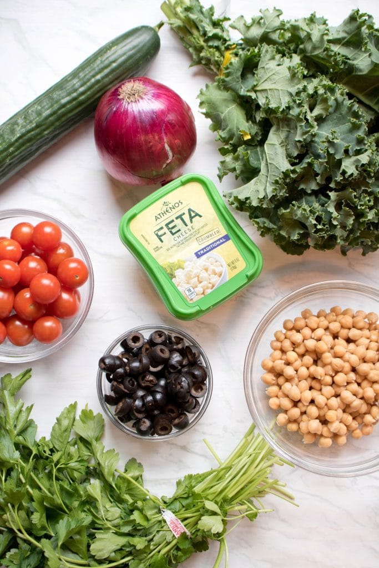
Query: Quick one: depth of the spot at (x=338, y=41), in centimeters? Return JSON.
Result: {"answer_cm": 69.0}
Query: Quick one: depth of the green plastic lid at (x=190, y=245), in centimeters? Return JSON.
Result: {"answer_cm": 72.6}
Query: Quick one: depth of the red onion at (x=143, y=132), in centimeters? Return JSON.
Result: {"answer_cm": 70.2}
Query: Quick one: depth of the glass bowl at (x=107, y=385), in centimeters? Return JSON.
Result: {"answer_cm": 74.0}
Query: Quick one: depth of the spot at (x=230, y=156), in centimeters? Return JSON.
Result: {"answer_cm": 71.2}
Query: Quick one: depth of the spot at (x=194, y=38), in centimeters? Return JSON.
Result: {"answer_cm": 74.5}
